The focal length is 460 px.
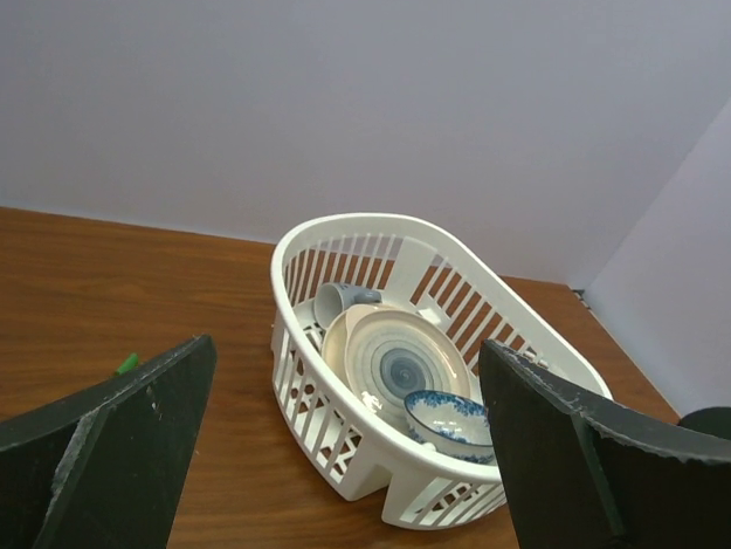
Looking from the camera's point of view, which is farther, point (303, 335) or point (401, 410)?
point (401, 410)

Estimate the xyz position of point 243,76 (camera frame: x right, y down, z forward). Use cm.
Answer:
(-17.2, -27.9, 64.3)

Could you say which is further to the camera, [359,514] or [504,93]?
[504,93]

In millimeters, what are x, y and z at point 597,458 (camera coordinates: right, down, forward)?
(39, 31, 75)

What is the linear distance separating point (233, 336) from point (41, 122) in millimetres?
394

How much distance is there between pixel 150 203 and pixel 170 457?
69.5cm

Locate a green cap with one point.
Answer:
(126, 364)

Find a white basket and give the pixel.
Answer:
(339,453)

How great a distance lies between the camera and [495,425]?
132 millimetres

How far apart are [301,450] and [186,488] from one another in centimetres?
12.4

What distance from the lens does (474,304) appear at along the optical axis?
2.415 ft

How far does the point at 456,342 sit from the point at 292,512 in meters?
0.346

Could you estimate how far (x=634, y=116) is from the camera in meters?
0.825

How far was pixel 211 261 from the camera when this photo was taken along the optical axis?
0.720 meters

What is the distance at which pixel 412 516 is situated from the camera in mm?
445

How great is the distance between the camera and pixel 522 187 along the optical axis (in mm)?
871

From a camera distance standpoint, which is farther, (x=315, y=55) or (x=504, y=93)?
(x=504, y=93)

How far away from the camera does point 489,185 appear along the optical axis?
850 millimetres

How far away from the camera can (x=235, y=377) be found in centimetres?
55.9
